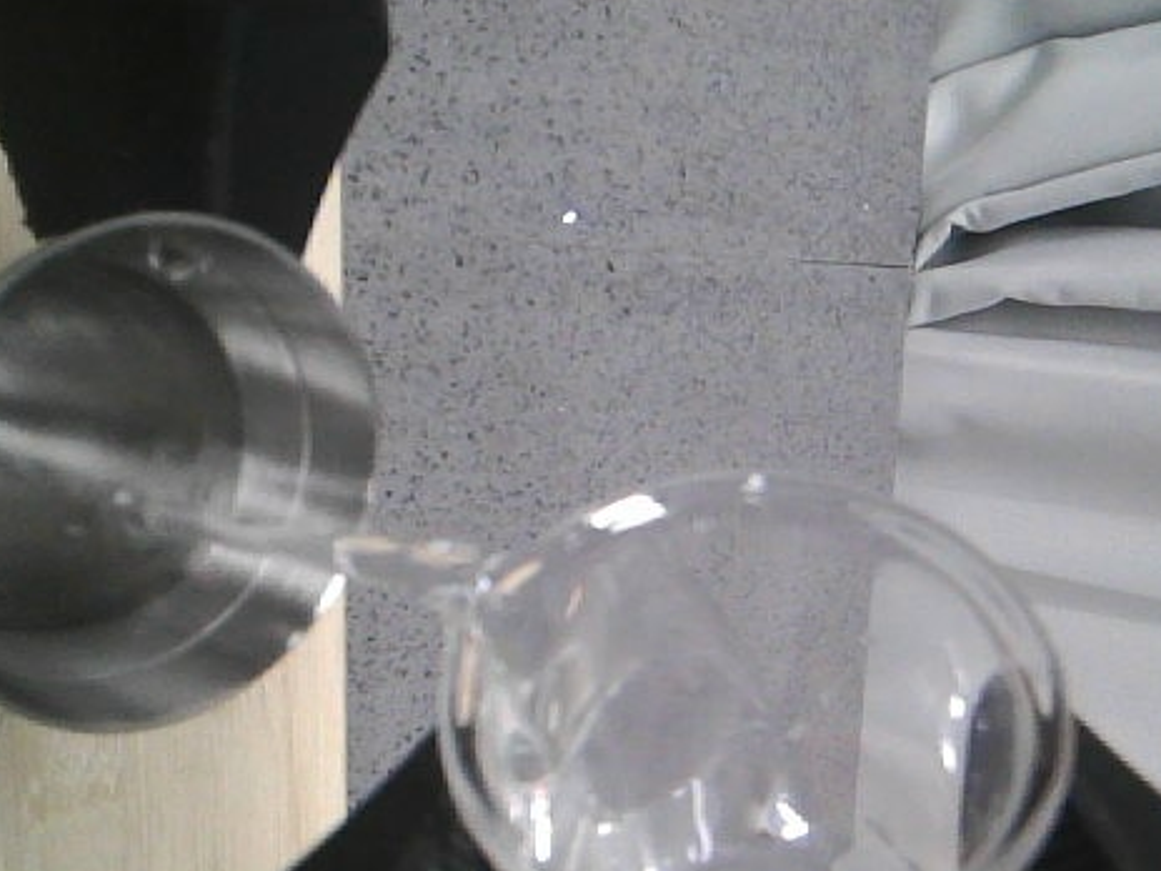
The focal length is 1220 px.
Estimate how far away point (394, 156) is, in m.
0.319
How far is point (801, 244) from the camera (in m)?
0.487
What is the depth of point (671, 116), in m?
0.410
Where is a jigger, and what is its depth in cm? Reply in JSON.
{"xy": [161, 384], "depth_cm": 12.0}
